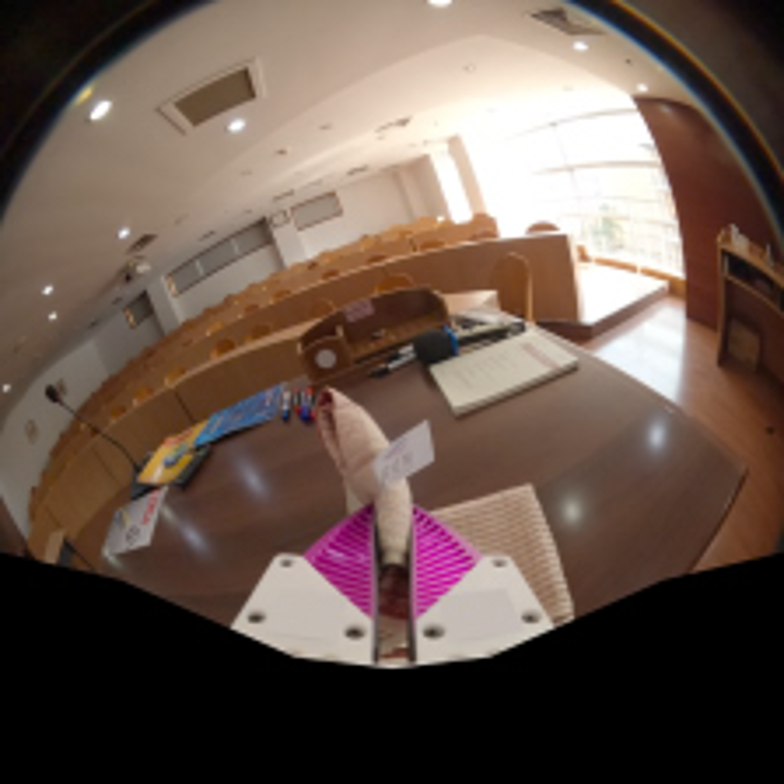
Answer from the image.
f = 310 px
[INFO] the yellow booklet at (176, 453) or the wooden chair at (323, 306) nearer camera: The yellow booklet.
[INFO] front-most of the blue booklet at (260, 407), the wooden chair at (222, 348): The blue booklet.
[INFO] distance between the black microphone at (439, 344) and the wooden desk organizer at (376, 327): 253 mm.
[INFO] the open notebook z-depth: 540 mm.
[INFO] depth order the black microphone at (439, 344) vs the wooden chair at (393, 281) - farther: The wooden chair.
